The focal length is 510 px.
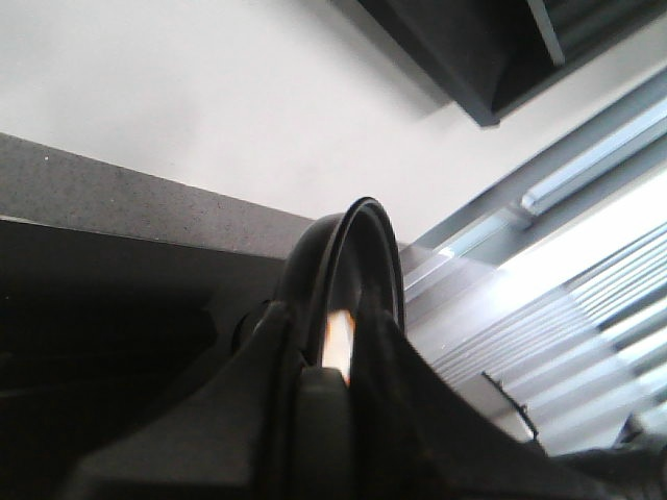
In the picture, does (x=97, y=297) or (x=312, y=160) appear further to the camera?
(x=312, y=160)

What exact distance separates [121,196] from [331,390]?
496 millimetres

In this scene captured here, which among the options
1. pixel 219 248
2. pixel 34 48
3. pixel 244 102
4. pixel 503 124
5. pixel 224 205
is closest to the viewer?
pixel 34 48

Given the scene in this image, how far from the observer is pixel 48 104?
1.502 feet

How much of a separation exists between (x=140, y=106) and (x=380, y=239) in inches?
12.66

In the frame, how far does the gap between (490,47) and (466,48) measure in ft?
0.21

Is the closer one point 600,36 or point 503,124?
point 600,36

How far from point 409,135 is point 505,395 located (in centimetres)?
49.2

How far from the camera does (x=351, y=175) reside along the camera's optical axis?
78.8 centimetres

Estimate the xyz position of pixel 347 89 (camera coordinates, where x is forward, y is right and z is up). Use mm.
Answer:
(607, 16, 164)

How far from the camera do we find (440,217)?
1.08 m

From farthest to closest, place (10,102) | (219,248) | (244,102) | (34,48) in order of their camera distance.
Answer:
(219,248)
(244,102)
(10,102)
(34,48)

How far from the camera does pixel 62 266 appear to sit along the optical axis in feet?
1.40

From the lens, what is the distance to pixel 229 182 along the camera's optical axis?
26.62 inches

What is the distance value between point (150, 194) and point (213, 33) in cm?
20.5

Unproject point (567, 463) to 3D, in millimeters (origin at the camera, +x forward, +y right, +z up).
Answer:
(358, 162, -164)

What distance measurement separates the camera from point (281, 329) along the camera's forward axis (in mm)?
108

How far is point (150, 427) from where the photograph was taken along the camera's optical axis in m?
0.07

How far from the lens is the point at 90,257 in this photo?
0.45m

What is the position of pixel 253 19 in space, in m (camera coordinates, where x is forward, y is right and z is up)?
(0.468, -0.073, 0.189)

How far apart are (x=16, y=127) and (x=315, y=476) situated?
493mm

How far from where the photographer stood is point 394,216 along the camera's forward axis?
978 mm

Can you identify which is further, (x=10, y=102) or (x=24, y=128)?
(x=24, y=128)
